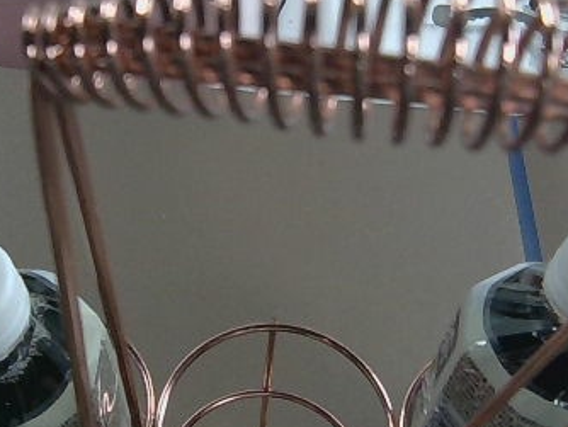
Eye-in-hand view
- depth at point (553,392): 22.2 cm
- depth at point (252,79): 9.4 cm
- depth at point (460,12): 10.1 cm
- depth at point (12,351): 20.1 cm
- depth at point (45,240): 46.2 cm
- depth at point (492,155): 53.8 cm
